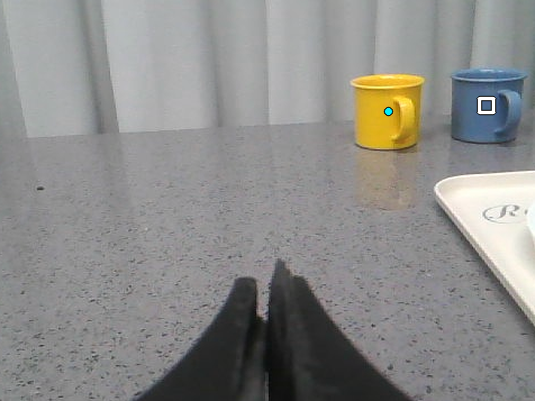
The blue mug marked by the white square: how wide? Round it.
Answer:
Close to 7 centimetres.
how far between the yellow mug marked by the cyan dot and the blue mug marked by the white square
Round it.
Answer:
Roughly 10 centimetres in a straight line.
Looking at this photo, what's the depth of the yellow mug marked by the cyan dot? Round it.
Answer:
Approximately 57 centimetres.
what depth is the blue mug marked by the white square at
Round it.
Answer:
Approximately 56 centimetres.
